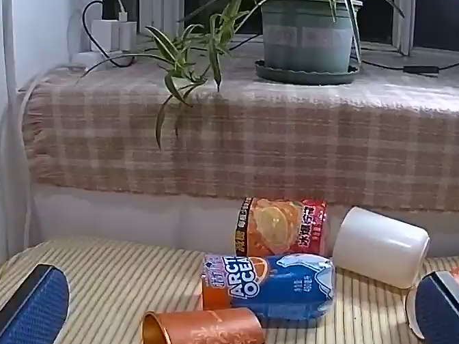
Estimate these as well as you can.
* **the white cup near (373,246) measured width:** 0.069 metres
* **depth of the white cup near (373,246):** 0.424 metres
